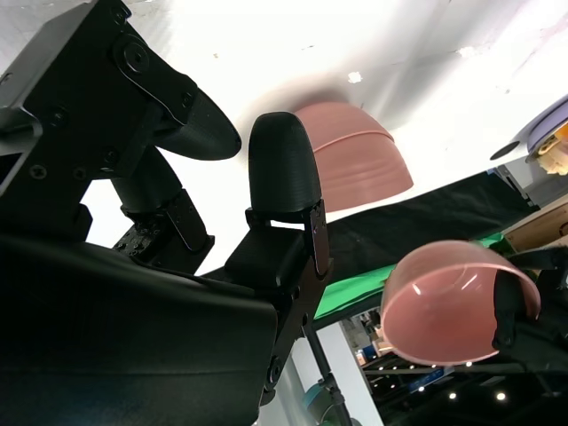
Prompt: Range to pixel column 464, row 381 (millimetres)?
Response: Maybe 4485 mm.

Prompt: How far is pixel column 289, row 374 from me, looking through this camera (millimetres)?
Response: The depth is 1819 mm.

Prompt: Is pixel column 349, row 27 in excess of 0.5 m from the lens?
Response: Nope.

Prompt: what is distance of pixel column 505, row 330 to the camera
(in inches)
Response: It's 10.8 in away.

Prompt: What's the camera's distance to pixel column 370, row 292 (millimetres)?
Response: About 998 mm.

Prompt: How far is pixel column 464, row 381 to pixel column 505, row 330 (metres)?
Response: Around 5.146 m.

